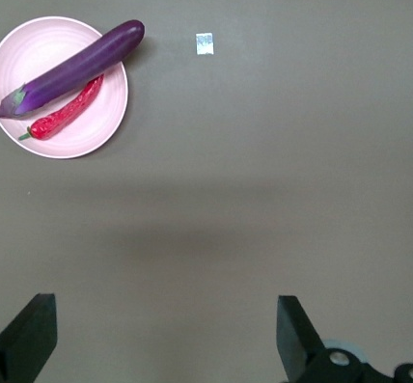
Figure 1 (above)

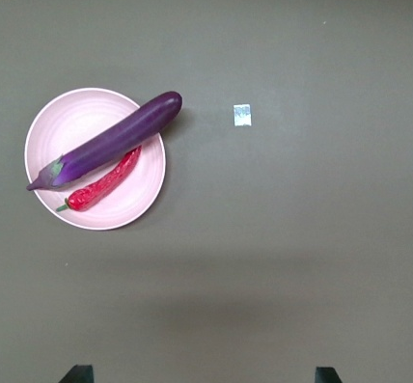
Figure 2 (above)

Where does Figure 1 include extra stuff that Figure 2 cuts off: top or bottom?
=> bottom
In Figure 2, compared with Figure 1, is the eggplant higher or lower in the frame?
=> lower
